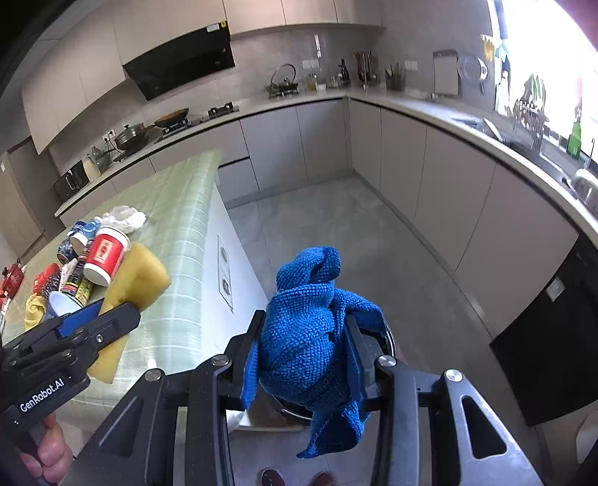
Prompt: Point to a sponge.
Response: (x=144, y=278)

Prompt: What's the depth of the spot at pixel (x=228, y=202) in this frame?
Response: roughly 1888 mm

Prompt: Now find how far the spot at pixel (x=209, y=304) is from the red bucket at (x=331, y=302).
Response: I can't spot any red bucket.

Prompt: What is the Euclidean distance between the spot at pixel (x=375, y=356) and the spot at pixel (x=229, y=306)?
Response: roughly 448 mm

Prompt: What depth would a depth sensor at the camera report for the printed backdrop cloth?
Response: I don't see a printed backdrop cloth.

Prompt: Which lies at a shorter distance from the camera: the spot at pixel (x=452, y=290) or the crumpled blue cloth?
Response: the crumpled blue cloth

